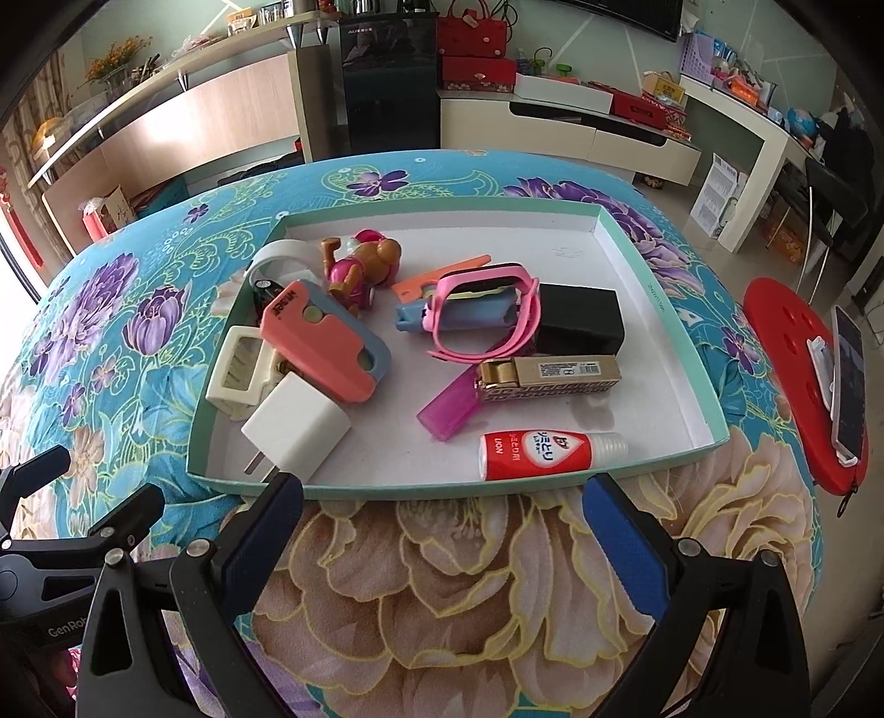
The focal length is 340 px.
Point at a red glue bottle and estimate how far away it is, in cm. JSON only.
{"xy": [535, 452], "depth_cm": 14.6}
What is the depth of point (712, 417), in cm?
14.9
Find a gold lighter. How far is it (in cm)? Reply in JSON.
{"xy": [514, 377], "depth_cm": 15.8}
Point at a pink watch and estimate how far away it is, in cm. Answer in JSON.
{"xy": [489, 278], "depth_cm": 16.4}
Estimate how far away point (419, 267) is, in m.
0.24
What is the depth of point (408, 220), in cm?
26.6
